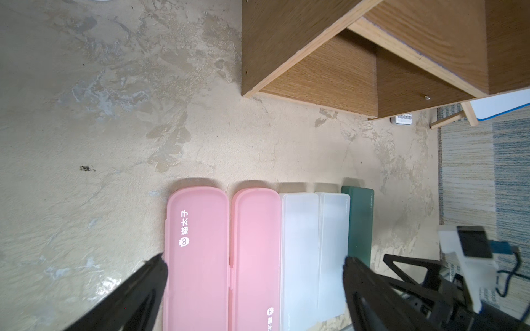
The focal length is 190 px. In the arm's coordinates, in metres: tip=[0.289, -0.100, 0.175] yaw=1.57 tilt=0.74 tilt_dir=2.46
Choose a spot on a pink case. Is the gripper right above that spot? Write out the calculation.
Pink case: pixel (256, 203)
Going straight down, the gripper lands at: (198, 216)
Error right in the picture ≈ 0.081 m
Error up in the picture ≈ 0.007 m
Picture right, in the arm's axes = (cos(yaw), sin(yaw)) = (cos(1.57), sin(1.57)) = (0.001, 1.000)
Picture up, in the arm's axes = (-sin(yaw), cos(yaw)) = (-1.000, 0.001)
Move = error right × picture right + error up × picture up = 0.081 × (0.001, 1.000) + 0.007 × (-1.000, 0.001) = (-0.007, 0.081) m
New position = tip + move = (0.289, -0.100) + (-0.007, 0.081) = (0.282, -0.019) m
Distance to move = √((-0.007)² + 0.081²) = 0.081 m
Lined up (within 0.02 m)? 0.081 ≥ 0.02, so no
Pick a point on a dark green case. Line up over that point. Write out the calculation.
Dark green case: pixel (361, 195)
Going straight down, the gripper lands at: (198, 216)
Error right in the picture ≈ 0.311 m
Error up in the picture ≈ 0.006 m
Picture right, in the arm's axes = (cos(yaw), sin(yaw)) = (cos(1.57), sin(1.57)) = (0.001, 1.000)
Picture up, in the arm's axes = (-sin(yaw), cos(yaw)) = (-1.000, 0.001)
Move = error right × picture right + error up × picture up = 0.311 × (0.001, 1.000) + 0.006 × (-1.000, 0.001) = (-0.006, 0.311) m
New position = tip + move = (0.289, -0.100) + (-0.006, 0.311) = (0.283, 0.211) m
Distance to move = √((-0.006)² + 0.311²) = 0.311 m
Lined up to begin with (within 0.02 m)? 0.311 ≥ 0.02, so no
